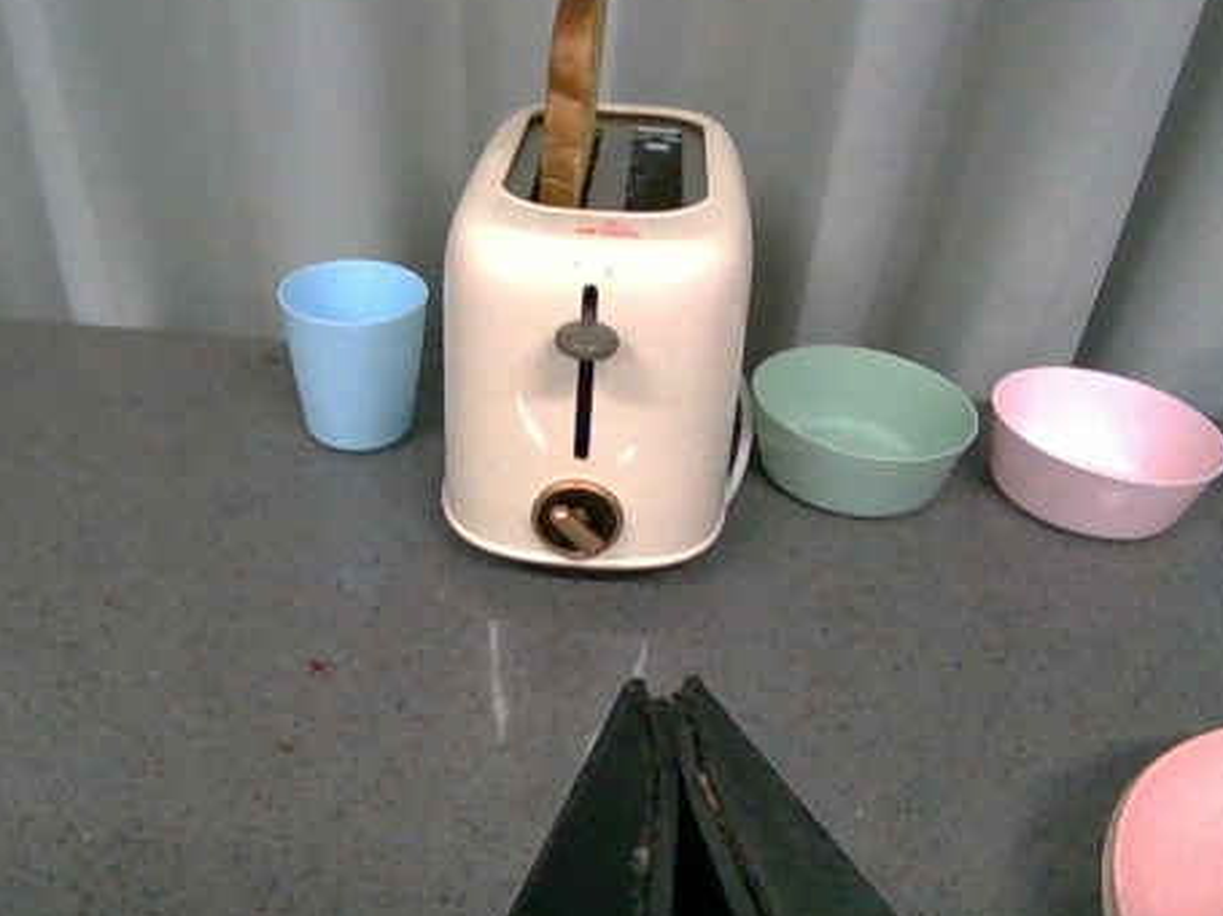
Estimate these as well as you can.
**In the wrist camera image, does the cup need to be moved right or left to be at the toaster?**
right

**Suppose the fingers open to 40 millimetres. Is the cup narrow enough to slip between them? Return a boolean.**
false

